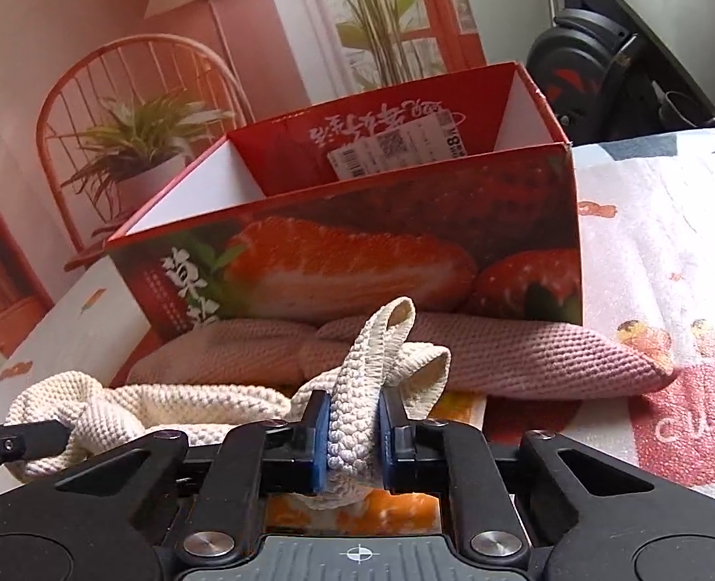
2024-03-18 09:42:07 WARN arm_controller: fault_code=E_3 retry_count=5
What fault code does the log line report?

The log line reports the fault code E_3.

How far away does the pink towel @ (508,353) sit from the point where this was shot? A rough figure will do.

26 cm

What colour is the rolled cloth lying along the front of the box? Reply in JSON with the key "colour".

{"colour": "pink"}

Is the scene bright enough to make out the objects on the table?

Yes, the scene is well lit and the objects on the table are easy to make out.

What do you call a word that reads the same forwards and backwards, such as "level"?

A word that reads the same in both directions is called a palindrome.

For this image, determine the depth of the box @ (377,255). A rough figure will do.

28 cm

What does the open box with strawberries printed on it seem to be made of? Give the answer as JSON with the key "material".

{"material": "cardboard"}

